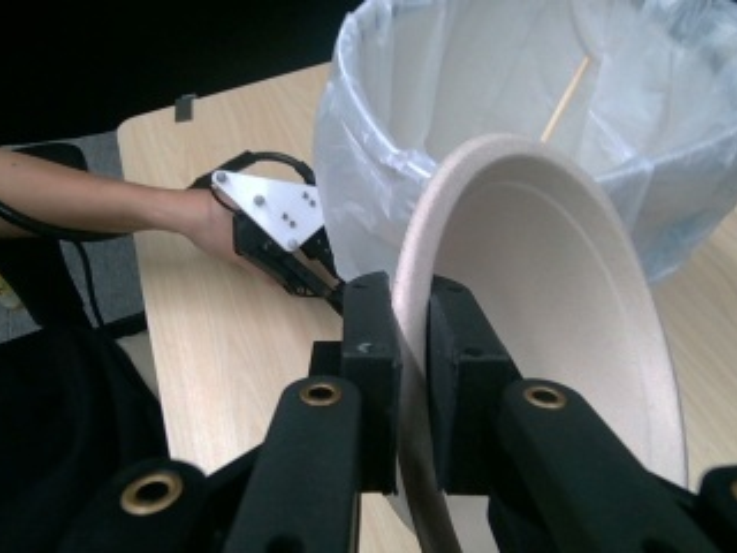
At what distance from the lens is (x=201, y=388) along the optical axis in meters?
0.421

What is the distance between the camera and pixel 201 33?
1.223 metres

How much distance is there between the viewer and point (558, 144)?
401 mm

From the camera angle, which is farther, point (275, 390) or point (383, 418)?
point (275, 390)

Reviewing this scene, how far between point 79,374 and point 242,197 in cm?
29.8

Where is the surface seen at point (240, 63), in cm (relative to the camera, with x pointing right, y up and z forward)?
(-34.4, 57.3, 133.0)

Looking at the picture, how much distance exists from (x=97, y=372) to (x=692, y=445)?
531mm

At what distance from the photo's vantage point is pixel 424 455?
0.084 metres

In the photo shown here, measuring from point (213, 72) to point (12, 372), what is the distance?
1072 mm

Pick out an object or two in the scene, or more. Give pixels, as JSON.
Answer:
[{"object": "shallow off-white paper plate", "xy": [542, 312]}]

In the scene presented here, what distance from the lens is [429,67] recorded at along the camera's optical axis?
0.335 m

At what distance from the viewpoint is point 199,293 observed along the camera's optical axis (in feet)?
1.557

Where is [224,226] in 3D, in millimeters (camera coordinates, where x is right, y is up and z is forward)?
(-117, 40, 403)

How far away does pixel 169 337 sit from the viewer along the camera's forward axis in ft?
1.472

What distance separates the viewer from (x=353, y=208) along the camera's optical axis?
28.1 cm

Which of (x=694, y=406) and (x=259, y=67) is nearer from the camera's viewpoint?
(x=694, y=406)

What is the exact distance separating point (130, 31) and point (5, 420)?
1060 millimetres

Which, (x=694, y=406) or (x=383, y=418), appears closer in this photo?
(x=383, y=418)
